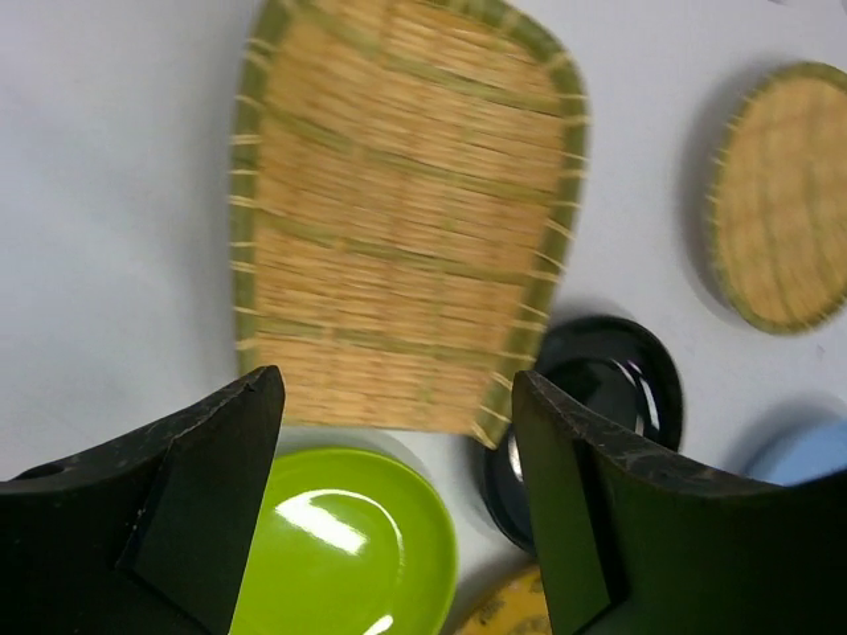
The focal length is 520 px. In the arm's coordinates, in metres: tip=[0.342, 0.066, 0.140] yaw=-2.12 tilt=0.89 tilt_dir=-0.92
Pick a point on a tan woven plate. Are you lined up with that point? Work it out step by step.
Tan woven plate: at (410, 132)
Spot straight below the gripper: (318, 344)
Gap right in the image ~ 0.046 m
Gap up in the image ~ 0.100 m
Image right, in the arm's axes = (cos(yaw), sin(yaw)) = (cos(-2.12), sin(-2.12)) = (-0.522, -0.853)
Image up, in the arm's axes = (-sin(yaw), cos(yaw)) = (0.853, -0.522)
Move = gap right * image right + gap up * image up = 0.046 * (-0.522, -0.853) + 0.100 * (0.853, -0.522) = (0.061, -0.091) m
Target = tip + move = (0.342, 0.066) + (0.061, -0.091) = (0.403, -0.025) m
Distance to move = sqrt(0.061**2 + (-0.091)**2) = 0.110 m
Lined up (within 0.02 m)? 0.110 >= 0.02, so no
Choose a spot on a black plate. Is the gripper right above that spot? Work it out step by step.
Black plate: at (604, 360)
Spot straight below the gripper: (318, 344)
Gap right in the image ~ 0.177 m
Gap up in the image ~ -0.019 m
Image right, in the arm's axes = (cos(yaw), sin(yaw)) = (cos(-2.12), sin(-2.12)) = (-0.522, -0.853)
Image up, in the arm's axes = (-sin(yaw), cos(yaw)) = (0.853, -0.522)
Move = gap right * image right + gap up * image up = 0.177 * (-0.522, -0.853) + (-0.019) * (0.853, -0.522) = (-0.109, -0.141) m
Target = tip + move = (0.342, 0.066) + (-0.109, -0.141) = (0.233, -0.075) m
Distance to move = sqrt((-0.109)**2 + (-0.141)**2) = 0.178 m
Lined up (within 0.02 m)? 0.178 >= 0.02, so no
